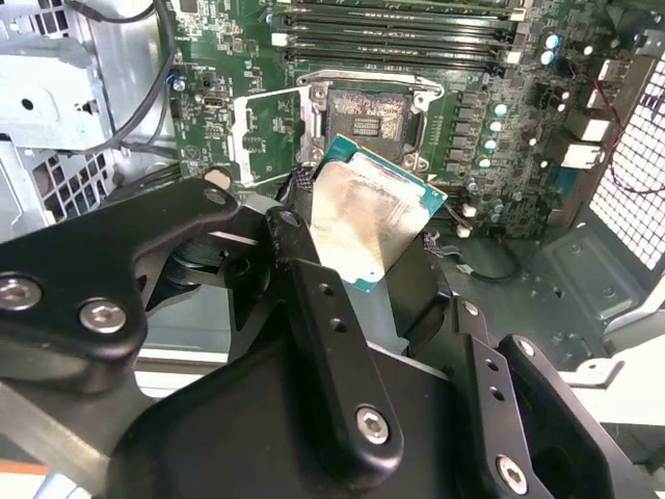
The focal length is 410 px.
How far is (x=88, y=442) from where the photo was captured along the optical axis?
0.179ft

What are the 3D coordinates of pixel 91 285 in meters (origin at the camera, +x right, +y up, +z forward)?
(-0.038, -0.006, 0.065)

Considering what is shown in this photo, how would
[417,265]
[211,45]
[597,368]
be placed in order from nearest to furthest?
[417,265], [597,368], [211,45]

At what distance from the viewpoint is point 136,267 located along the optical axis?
2.97 inches

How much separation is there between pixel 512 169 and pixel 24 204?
1.120 ft

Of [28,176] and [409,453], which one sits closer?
[409,453]

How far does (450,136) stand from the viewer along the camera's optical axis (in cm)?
30.4

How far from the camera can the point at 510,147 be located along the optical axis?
0.309 metres

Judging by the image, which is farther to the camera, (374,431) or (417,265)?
(417,265)

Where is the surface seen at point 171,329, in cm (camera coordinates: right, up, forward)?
(-9.5, -4.9, 24.5)

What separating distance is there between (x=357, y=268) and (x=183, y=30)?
21.5 cm

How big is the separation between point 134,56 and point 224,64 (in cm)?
6.9

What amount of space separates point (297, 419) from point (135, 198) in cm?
5.8

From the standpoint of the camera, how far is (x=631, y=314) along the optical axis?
22.7 cm

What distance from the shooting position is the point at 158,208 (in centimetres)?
8.9

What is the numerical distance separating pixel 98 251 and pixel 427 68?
10.31 inches

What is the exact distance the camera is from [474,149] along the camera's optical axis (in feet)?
1.017

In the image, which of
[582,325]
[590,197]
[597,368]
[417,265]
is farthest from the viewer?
[590,197]

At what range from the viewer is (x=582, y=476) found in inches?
3.23

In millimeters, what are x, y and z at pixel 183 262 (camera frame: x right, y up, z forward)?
(-36, -4, 101)

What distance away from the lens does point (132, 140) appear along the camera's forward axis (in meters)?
0.329

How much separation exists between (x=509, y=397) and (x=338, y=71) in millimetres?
248

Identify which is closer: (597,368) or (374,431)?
(374,431)
